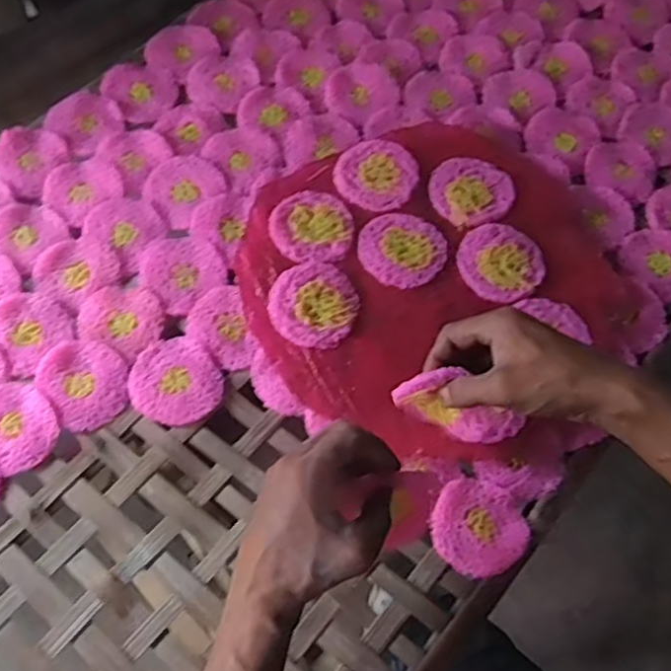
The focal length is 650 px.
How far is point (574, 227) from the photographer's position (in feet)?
2.209

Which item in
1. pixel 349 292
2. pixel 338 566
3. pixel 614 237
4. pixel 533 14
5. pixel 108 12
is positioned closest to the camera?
pixel 338 566

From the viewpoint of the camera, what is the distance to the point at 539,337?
0.455 meters

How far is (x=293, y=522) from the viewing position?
38.9cm

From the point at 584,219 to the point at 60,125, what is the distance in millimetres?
531

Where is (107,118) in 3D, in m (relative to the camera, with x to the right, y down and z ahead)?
(-0.236, -0.217, 0.670)

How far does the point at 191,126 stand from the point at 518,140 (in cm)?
33.7

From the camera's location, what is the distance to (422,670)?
1.556ft

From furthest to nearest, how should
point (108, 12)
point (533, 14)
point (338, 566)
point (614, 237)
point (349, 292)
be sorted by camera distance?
point (108, 12) → point (533, 14) → point (614, 237) → point (349, 292) → point (338, 566)

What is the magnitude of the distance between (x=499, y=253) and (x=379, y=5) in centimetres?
34.6

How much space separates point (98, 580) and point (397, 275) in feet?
1.205

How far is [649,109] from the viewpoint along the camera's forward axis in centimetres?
74.6

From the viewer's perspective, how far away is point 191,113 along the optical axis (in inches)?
26.61

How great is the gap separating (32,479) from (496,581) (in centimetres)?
38.2

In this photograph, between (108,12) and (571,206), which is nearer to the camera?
(571,206)

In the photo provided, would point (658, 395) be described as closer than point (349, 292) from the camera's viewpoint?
Yes

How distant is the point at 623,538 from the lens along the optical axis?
142.0cm

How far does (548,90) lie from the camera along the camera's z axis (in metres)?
0.745

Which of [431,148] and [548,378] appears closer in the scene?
[548,378]

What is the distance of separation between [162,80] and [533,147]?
0.391 m

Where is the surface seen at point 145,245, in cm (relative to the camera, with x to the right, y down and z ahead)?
(-18.1, -8.2, 60.9)

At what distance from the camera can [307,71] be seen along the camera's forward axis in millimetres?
724

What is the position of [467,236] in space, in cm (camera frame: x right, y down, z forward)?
(12.0, -8.9, 64.4)
